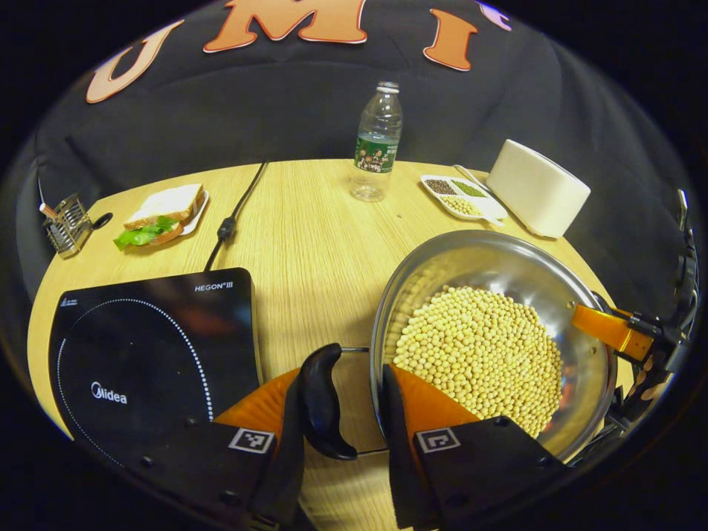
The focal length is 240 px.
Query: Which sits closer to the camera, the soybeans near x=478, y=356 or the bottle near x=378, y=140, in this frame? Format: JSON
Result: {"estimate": "soybeans"}
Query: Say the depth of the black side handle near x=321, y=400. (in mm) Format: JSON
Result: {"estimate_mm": 95}
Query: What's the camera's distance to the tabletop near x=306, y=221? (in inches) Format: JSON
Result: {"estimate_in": 11.6}
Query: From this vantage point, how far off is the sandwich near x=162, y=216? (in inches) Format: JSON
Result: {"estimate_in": 9.0}
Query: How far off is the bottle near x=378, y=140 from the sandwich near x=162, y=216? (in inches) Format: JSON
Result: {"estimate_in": 11.9}
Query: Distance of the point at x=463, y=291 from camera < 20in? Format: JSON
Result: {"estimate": true}
